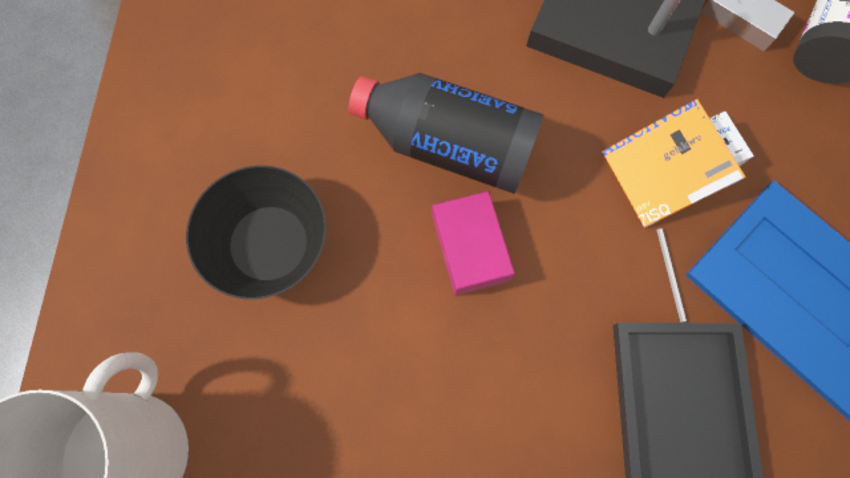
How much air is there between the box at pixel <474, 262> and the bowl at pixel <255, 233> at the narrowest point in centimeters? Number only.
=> 7.8
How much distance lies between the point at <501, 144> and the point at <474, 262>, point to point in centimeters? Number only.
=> 8.5
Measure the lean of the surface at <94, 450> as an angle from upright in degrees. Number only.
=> 90
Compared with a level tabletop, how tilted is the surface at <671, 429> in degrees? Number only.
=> 0
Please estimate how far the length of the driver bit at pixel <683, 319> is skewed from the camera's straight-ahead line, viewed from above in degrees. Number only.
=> 9
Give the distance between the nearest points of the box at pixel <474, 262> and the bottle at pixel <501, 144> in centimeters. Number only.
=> 0.5
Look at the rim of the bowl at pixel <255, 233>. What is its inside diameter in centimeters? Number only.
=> 9.5
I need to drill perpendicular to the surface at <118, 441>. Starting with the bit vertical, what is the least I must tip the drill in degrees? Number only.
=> 90
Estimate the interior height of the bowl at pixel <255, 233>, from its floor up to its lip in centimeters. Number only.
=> 3.5
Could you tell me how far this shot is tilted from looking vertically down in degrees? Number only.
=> 16
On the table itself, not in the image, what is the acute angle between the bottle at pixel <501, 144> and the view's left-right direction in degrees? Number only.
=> 21
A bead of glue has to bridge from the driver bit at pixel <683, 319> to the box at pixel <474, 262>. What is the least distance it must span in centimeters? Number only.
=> 11.8
